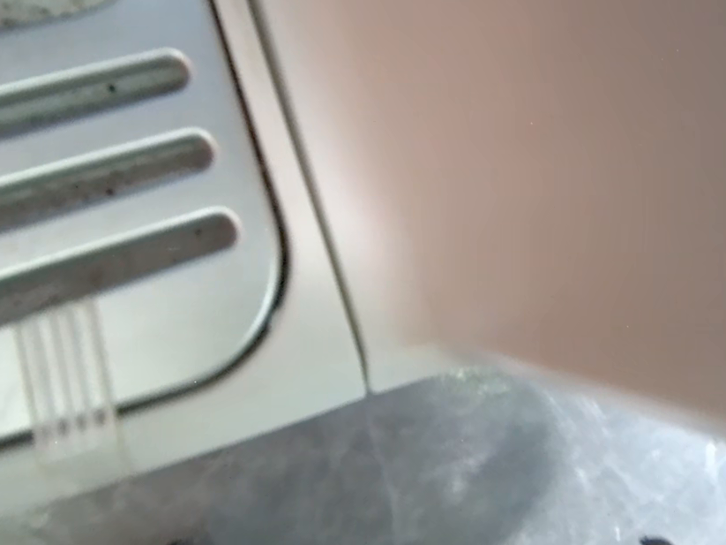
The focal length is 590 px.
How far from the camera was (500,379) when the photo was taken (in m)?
0.112

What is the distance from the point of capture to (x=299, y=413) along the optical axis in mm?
95

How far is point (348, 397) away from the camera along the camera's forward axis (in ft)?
0.315

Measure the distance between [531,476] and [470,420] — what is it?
17 mm

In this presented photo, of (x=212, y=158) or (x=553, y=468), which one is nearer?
(x=212, y=158)

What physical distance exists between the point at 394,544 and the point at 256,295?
0.052 metres

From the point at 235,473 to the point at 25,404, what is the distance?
3.5 cm

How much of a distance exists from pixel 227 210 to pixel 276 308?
0.052ft

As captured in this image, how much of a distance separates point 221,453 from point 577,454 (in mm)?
67

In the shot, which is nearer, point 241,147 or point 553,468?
point 241,147

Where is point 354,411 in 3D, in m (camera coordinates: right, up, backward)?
(-0.001, -0.023, -0.108)

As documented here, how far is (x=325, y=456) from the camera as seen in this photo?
107 millimetres

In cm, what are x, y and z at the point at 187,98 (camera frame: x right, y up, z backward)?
(-2.6, 2.5, -9.2)

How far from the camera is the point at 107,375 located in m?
0.087

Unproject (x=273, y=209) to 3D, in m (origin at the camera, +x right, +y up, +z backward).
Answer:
(-0.014, 0.009, -0.095)

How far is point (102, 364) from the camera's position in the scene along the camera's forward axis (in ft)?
0.283

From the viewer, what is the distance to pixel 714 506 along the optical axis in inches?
4.81

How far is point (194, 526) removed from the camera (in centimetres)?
10.4

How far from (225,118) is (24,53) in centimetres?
2.7

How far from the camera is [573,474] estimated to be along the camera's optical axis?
11.6cm
